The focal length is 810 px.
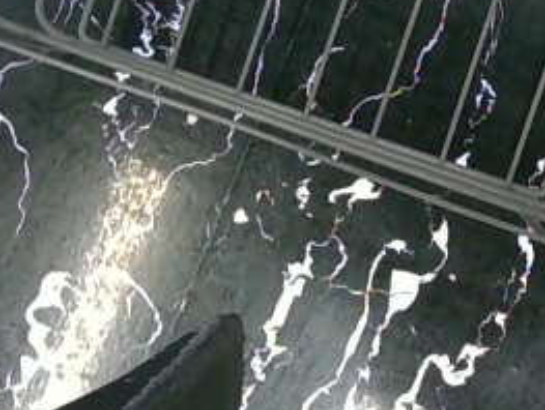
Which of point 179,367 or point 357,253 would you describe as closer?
point 179,367

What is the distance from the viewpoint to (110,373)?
1.259ft

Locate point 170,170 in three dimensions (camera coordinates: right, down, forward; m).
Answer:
(-0.044, -0.015, 0.380)

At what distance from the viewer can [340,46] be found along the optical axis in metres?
0.367

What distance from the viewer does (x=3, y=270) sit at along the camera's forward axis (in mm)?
393

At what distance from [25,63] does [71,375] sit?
0.143 metres

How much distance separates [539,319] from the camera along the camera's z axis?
13.73 inches

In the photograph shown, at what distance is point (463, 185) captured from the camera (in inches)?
14.00

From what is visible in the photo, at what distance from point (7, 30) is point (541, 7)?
241 millimetres

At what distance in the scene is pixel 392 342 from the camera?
36.1 cm

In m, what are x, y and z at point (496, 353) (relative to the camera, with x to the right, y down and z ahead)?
(0.100, 0.067, 0.352)

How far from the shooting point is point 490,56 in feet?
1.163

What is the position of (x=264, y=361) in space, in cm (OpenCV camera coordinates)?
(-0.3, 7.1, 37.1)

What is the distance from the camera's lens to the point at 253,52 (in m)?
0.371

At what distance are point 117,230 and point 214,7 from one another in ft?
0.360

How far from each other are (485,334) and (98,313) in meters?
0.175

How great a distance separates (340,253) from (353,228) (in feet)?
0.041

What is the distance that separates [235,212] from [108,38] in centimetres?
9.6

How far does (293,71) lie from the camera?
0.370 meters

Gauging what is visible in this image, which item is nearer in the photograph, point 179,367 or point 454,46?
point 179,367
